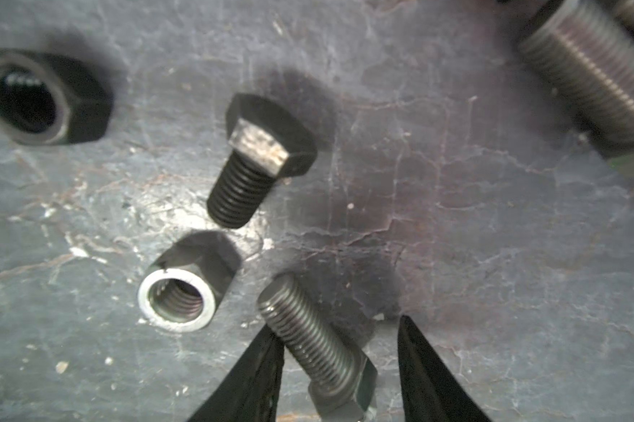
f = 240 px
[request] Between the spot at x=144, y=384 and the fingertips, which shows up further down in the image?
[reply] The spot at x=144, y=384 is further down in the image.
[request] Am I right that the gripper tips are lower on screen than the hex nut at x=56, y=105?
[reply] Yes.
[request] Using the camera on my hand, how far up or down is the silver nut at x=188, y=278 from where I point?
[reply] Around 0.033 meters up, I think.
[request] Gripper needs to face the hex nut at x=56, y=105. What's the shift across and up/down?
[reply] 0.069 meters left and 0.079 meters up, then it's aligned.
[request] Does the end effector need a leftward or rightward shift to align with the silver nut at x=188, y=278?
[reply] Left.
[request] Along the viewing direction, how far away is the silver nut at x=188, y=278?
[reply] It's about 0.075 meters away.
